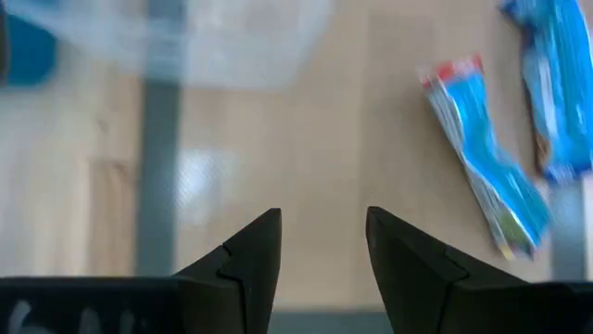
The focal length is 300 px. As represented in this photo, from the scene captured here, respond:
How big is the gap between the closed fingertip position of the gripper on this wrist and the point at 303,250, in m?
0.090

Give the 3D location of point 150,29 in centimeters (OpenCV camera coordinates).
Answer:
(-9.7, -9.2, 19.5)

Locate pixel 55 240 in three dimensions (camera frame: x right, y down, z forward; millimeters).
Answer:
(-151, 44, 184)

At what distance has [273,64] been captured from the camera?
199 millimetres

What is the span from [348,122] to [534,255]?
0.143 meters

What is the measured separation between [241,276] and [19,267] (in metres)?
0.204

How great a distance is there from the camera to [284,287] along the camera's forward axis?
0.625 ft

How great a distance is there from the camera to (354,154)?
0.654 ft

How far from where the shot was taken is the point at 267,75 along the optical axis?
19.8 centimetres

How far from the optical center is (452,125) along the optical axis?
17.7 cm

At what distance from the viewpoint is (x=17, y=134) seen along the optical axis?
7.30 inches

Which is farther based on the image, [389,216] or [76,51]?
[76,51]

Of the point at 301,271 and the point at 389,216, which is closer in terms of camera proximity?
the point at 389,216

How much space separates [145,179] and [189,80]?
2.74 inches

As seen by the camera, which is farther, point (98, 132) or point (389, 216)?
point (98, 132)

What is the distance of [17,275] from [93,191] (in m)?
0.066

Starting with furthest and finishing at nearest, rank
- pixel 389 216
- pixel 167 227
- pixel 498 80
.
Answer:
pixel 498 80 → pixel 167 227 → pixel 389 216

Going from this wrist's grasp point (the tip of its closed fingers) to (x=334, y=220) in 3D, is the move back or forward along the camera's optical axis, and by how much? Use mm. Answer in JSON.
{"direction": "forward", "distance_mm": 86}

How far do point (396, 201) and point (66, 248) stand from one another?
0.212m

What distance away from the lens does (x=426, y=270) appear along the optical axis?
0.065 metres

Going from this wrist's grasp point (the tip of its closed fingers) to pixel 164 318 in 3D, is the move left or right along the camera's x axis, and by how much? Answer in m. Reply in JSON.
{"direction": "left", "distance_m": 0.026}

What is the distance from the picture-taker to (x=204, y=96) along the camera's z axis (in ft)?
0.642

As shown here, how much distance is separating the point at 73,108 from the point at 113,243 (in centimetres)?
9.0

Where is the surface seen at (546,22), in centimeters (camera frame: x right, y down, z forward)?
(15.8, -9.4, 18.9)

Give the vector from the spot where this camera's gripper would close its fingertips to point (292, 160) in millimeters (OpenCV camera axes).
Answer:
(-14, -25, 86)

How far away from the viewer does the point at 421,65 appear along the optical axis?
8.16 inches

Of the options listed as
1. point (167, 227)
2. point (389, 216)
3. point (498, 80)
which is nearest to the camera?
point (389, 216)
